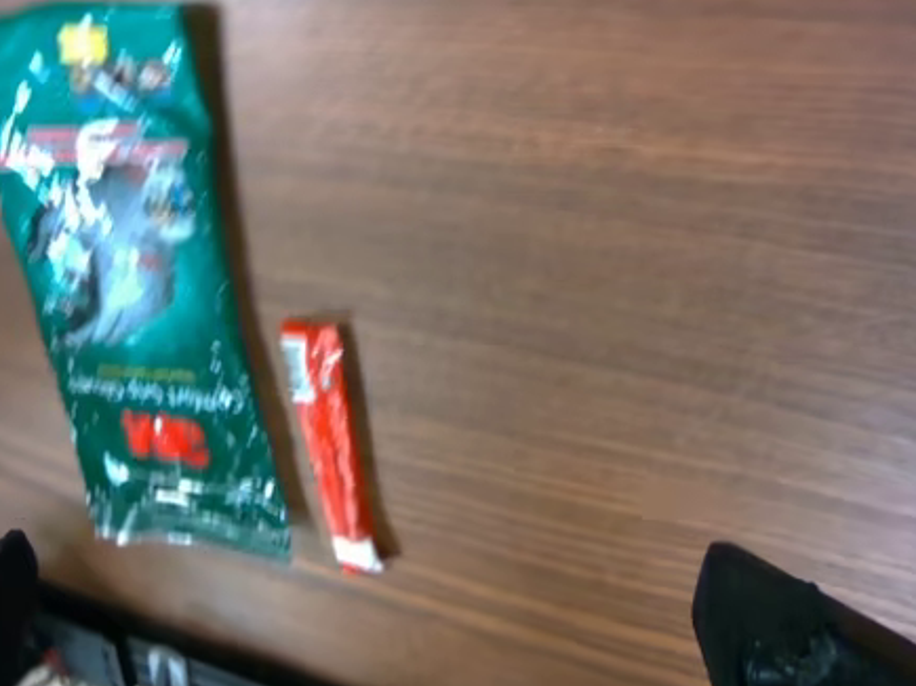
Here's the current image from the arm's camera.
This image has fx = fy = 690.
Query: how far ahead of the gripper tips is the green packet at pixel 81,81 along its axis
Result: The green packet at pixel 81,81 is 0.240 m ahead.
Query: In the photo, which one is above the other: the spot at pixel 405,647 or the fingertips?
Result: The fingertips appear above the spot at pixel 405,647 in the photo.
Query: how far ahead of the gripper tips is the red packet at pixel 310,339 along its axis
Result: The red packet at pixel 310,339 is 0.221 m ahead.
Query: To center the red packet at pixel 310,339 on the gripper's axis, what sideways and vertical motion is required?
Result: Go 0.028 m left and 0.071 m down.
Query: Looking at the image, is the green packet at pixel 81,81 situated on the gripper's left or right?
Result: Hmm, left.
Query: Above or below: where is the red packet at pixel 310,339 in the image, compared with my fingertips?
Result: In the image, the red packet at pixel 310,339 is above the fingertips.
